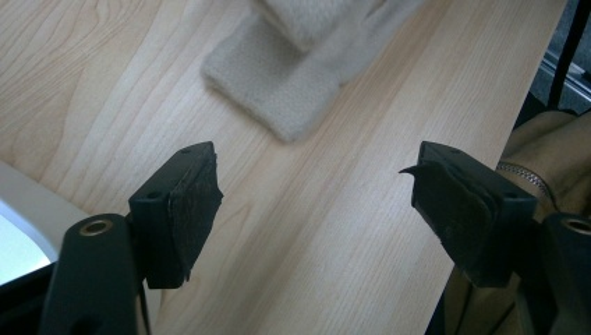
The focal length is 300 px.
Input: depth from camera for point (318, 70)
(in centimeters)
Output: approx. 18.8 cm
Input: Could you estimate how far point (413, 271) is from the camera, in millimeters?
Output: approx. 179 mm
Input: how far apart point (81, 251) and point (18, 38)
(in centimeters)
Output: approx. 19.7 cm
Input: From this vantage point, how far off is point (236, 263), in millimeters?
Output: approx. 166 mm
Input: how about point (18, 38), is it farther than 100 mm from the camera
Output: yes
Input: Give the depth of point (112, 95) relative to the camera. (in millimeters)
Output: approx. 182 mm
